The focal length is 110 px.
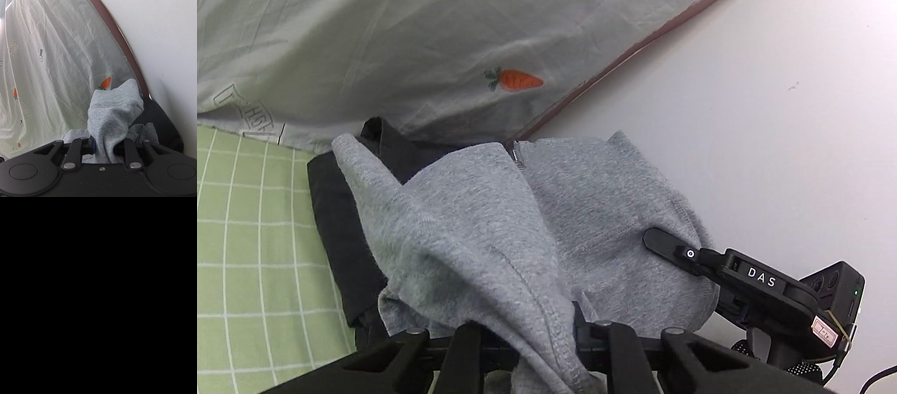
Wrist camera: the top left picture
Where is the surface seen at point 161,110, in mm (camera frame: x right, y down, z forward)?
(196, 36, 309)

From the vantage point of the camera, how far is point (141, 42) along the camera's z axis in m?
0.183

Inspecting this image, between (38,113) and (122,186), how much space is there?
606 mm

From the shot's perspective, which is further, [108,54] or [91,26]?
[108,54]

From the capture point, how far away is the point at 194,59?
0.210ft

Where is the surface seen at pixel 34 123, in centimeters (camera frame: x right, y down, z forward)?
(-39.6, 15.0, 59.8)

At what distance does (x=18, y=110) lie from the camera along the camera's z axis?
1.797ft

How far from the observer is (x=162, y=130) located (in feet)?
0.837

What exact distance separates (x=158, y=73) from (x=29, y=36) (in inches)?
17.68

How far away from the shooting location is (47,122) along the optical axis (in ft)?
1.849

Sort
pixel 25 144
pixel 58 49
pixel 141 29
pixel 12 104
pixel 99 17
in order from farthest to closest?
pixel 25 144
pixel 12 104
pixel 58 49
pixel 99 17
pixel 141 29

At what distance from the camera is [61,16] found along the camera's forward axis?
0.270 m

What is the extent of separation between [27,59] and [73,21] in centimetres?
25.2

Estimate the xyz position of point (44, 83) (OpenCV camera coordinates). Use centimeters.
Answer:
(-22.9, -6.4, 43.5)

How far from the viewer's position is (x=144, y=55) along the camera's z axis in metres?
0.219

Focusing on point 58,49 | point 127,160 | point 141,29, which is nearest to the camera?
point 127,160

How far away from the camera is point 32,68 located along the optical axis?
0.407m

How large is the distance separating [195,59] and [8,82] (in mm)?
680

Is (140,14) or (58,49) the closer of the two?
(140,14)

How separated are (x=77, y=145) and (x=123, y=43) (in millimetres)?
334

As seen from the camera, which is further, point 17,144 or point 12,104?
point 17,144

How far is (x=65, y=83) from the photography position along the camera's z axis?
1.312ft

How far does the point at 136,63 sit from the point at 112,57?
9.0 centimetres
